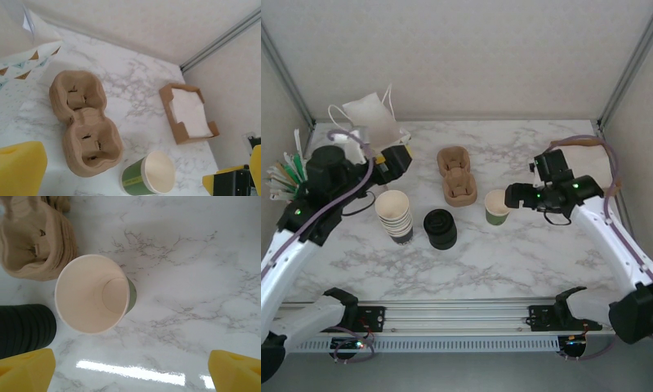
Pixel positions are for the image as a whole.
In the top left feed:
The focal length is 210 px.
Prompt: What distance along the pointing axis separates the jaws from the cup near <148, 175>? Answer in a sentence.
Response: The approach depth from the fingertips to the cup near <148, 175> is about 207 mm.

